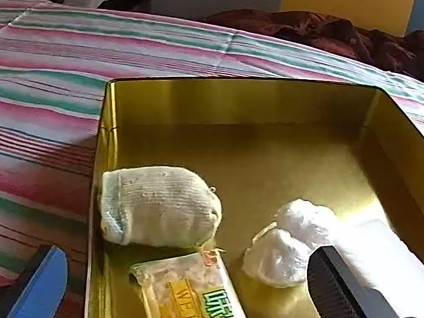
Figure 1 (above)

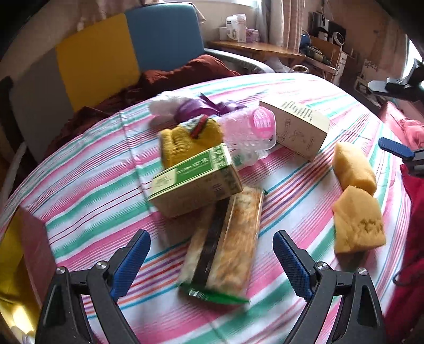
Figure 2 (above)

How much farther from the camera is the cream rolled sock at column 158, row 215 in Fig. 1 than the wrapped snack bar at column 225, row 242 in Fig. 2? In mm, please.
111 millimeters
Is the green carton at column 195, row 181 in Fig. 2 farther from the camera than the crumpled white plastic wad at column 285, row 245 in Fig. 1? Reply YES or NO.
NO
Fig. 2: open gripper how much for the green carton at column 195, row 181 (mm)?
40 millimeters
